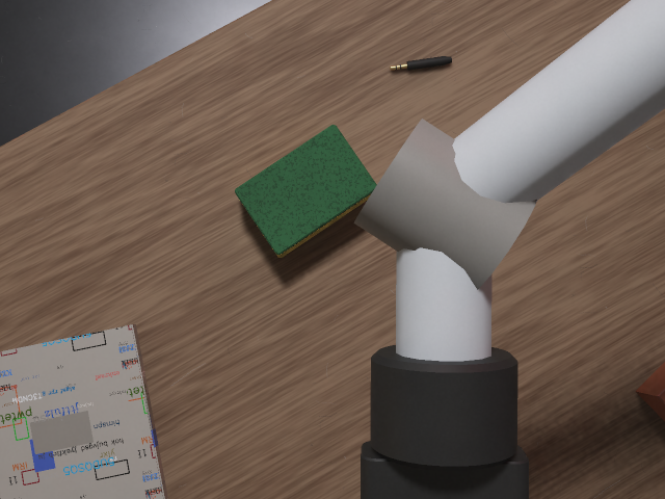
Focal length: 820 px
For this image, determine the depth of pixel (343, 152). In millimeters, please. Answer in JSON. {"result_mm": 616}
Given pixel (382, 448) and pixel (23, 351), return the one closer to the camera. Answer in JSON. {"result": "pixel (382, 448)"}
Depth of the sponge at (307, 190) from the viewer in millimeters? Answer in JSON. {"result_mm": 613}
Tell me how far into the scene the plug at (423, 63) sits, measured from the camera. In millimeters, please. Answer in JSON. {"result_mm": 653}
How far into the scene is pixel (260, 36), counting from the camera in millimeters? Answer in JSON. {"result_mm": 659}
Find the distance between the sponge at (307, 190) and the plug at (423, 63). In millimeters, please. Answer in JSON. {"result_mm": 143}
